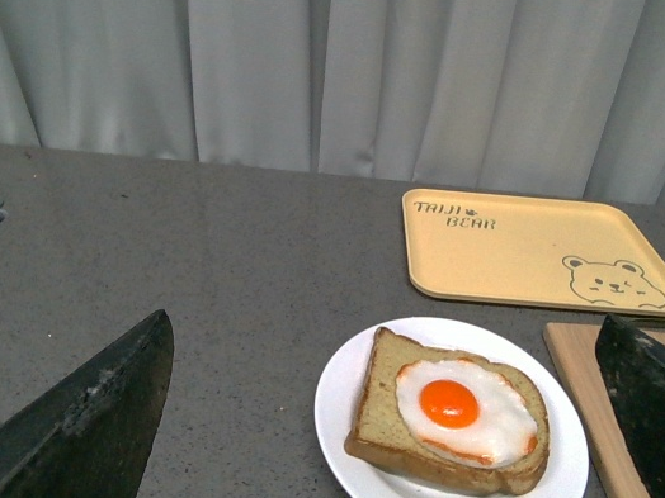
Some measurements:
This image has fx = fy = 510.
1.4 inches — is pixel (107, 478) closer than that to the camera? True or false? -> false
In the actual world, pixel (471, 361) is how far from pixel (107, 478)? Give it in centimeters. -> 35.8 centimeters
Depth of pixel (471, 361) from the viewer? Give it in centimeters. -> 40.0 centimeters
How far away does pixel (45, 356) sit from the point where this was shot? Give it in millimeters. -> 444 millimeters
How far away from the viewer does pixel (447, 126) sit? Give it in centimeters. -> 69.5 centimeters
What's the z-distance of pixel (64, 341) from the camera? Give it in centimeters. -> 46.1 centimeters
